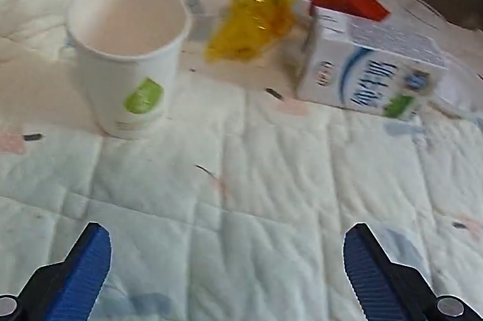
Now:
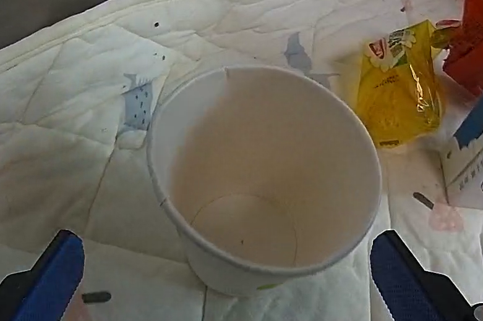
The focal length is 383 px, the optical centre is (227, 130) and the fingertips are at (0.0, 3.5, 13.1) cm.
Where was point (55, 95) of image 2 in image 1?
[22, 17]
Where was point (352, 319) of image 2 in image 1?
[205, 159]
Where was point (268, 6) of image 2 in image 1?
out of view
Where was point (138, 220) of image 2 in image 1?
[67, 97]
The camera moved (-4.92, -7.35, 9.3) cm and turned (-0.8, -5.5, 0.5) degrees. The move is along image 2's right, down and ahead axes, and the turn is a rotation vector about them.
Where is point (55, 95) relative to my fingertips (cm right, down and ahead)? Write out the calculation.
In image 1: (22, 17)
Lens distortion: too large to triangulate
Depth: about 18.2 cm
Right of the camera: about -8.8 cm
Down from the camera: about -1.8 cm
From the fingertips = (right, down, depth) - fingertips = (-8.8, -1.8, 18.2) - (0.0, 3.5, 13.1) = (-8.8, -5.3, 5.1) cm
Is that point where the fingertips would close? no
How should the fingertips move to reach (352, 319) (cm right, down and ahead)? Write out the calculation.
In image 1: (205, 159)
Lens distortion: too large to triangulate
Depth: about 15.9 cm
Right of the camera: about 6.0 cm
Down from the camera: about 9.0 cm
From the fingertips = (right, down, depth) - fingertips = (6.0, 9.0, 15.9) - (0.0, 3.5, 13.1) = (6.0, 5.5, 2.8) cm
Is that point where the fingertips would close? no
